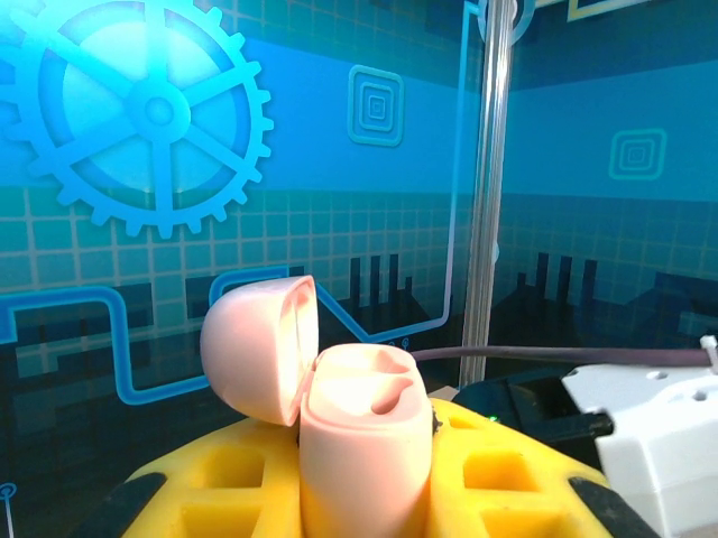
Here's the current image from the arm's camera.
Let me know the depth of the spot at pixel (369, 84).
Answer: 68.2 centimeters
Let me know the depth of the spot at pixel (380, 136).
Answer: 71.0 centimeters
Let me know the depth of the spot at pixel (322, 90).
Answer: 63.0 centimeters
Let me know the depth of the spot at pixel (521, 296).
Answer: 85.4 centimeters
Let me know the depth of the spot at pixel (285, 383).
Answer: 6.7 centimeters
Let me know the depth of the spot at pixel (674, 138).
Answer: 63.4 centimeters
